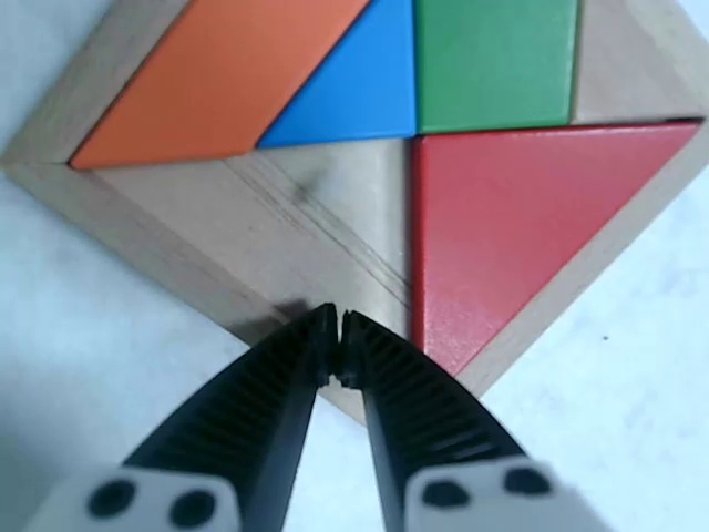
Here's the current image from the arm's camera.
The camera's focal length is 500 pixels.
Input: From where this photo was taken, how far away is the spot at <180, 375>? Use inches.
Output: 5.6 inches
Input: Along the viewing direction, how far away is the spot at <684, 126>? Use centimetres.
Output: 14.3 centimetres
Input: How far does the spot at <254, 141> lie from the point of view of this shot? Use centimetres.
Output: 12.5 centimetres
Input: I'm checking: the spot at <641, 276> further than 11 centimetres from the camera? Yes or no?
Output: Yes
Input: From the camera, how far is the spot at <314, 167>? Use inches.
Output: 5.2 inches
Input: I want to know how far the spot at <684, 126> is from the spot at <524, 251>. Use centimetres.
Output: 5.7 centimetres
